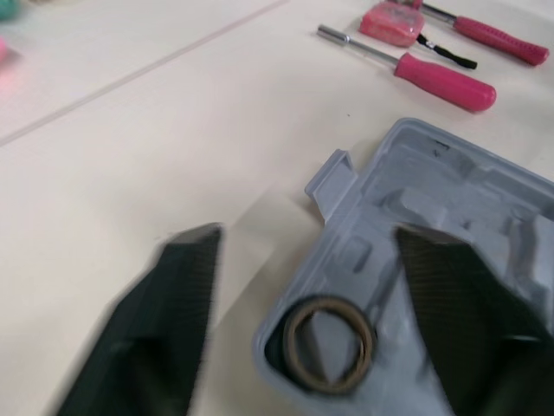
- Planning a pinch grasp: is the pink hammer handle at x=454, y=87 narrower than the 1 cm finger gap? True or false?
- false
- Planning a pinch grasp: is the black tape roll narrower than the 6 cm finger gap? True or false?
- true
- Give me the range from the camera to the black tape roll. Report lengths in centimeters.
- 15.8 cm
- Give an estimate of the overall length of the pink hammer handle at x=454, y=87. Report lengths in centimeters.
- 8.6 cm
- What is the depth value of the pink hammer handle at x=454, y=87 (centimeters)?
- 29.0 cm
